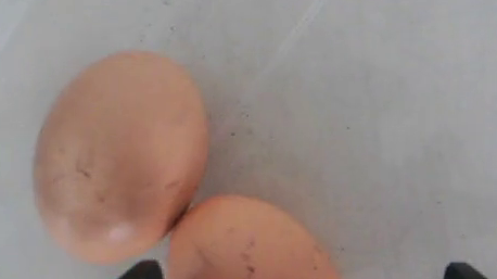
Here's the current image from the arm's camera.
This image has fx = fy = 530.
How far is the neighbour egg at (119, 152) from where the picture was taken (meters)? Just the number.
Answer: 0.130
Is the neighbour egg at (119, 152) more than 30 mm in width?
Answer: Yes
